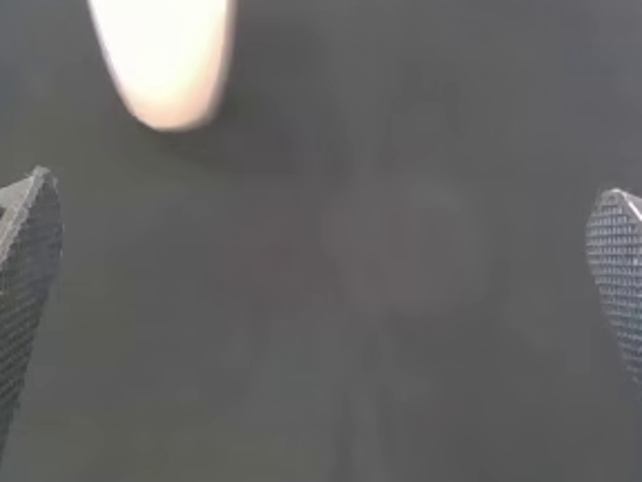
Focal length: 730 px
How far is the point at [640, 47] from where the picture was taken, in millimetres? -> It's roughly 524 mm from the lens.
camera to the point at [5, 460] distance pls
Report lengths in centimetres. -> Somewhere near 29.6 cm.
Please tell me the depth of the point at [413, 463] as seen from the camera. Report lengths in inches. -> Its depth is about 12.2 in.
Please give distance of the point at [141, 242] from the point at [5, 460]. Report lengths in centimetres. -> ~12.7 cm
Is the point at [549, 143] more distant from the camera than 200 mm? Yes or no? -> yes
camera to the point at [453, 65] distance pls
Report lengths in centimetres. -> It's roughly 49.3 cm from the lens.
